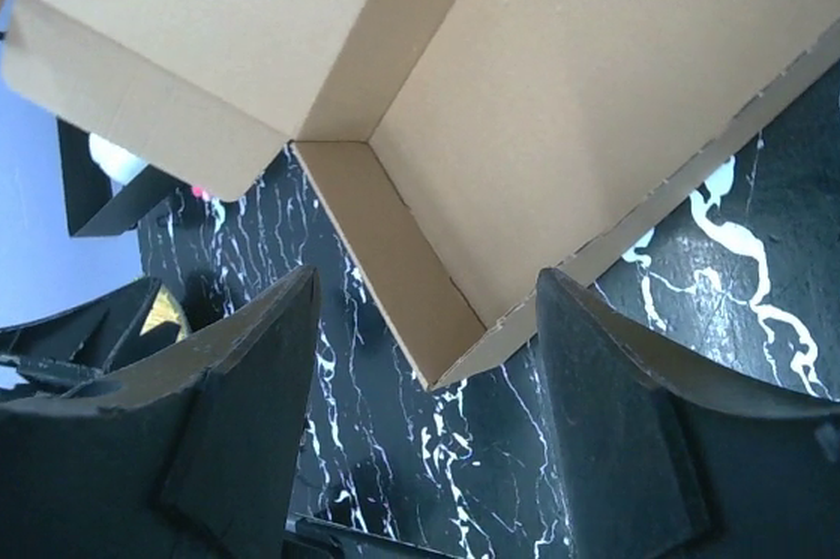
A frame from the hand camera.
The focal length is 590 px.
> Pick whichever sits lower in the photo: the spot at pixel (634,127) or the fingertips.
The fingertips
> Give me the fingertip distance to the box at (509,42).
Approx. 20.9 centimetres
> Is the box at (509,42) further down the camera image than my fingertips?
No
